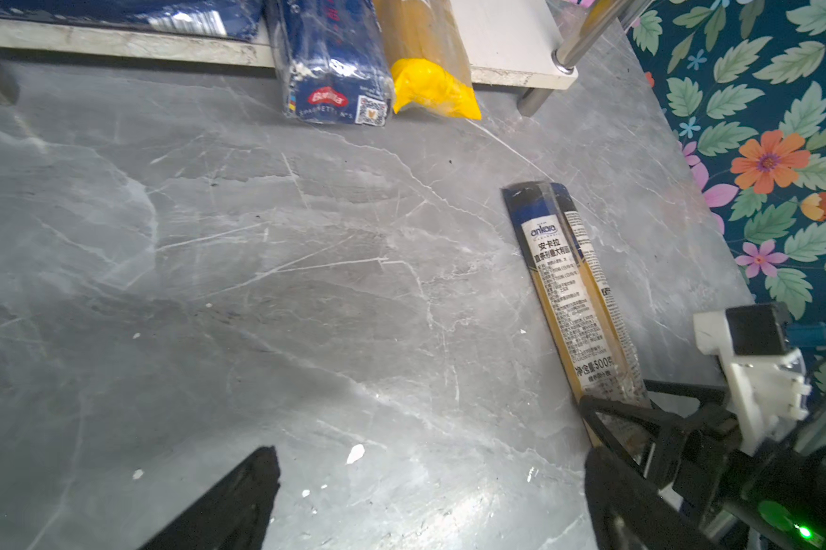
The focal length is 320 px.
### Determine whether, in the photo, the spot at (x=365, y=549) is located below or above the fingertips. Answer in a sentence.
In the photo, the spot at (x=365, y=549) is below the fingertips.

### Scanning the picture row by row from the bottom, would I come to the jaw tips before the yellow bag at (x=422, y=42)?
Yes.

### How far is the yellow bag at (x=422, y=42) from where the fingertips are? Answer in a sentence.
That's about 23.7 centimetres.

